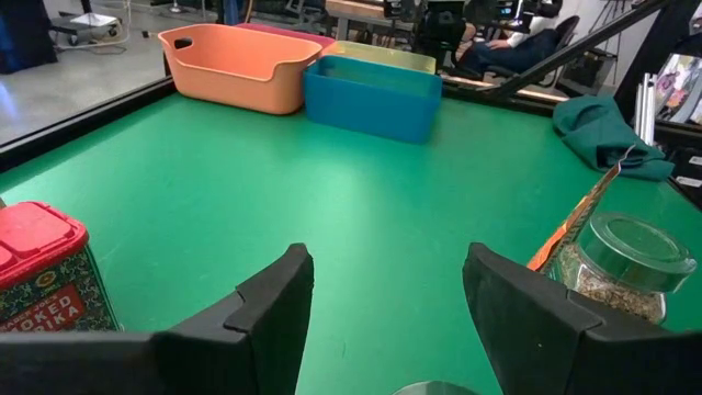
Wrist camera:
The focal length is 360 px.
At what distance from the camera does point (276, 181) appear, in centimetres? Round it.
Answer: 37 cm
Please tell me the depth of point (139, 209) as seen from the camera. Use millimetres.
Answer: 315 mm
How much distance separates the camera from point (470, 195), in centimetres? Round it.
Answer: 41 cm
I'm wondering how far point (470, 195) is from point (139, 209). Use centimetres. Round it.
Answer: 34 cm
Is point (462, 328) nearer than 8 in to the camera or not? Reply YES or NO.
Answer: NO
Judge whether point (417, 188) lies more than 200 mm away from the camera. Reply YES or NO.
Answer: YES
